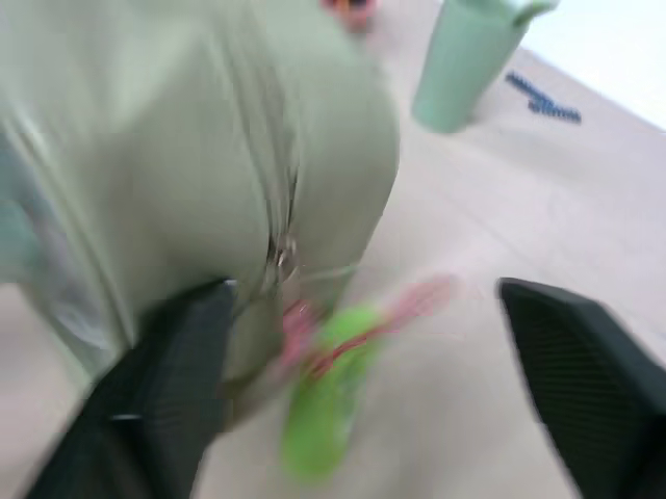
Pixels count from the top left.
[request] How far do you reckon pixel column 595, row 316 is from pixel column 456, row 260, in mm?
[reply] It comes to 207 mm.
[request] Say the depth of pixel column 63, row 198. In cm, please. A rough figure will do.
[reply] Looks like 7 cm.
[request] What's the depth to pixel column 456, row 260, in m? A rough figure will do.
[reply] Depth: 0.28 m.
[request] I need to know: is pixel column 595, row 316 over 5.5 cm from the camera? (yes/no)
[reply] yes
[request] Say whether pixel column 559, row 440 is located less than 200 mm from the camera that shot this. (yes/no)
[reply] yes
